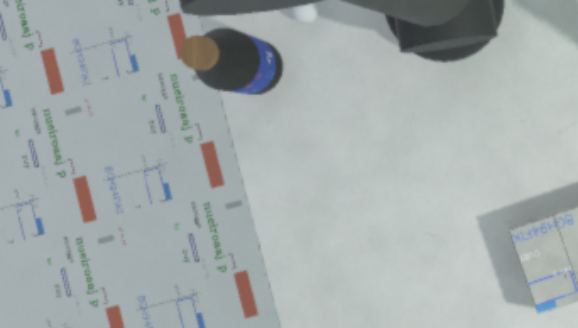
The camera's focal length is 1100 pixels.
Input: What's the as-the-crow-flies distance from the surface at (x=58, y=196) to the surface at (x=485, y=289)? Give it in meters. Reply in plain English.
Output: Best guess: 0.977 m.
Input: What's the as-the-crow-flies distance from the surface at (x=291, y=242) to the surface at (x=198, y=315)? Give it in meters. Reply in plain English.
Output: Best guess: 0.734 m.
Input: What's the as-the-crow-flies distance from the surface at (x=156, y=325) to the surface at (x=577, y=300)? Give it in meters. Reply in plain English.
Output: Best guess: 0.964 m.
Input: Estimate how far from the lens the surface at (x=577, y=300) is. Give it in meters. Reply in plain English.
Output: About 1.101 m from the camera.
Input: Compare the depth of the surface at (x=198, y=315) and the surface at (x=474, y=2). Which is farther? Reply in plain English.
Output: The surface at (x=198, y=315) is the more distant one.
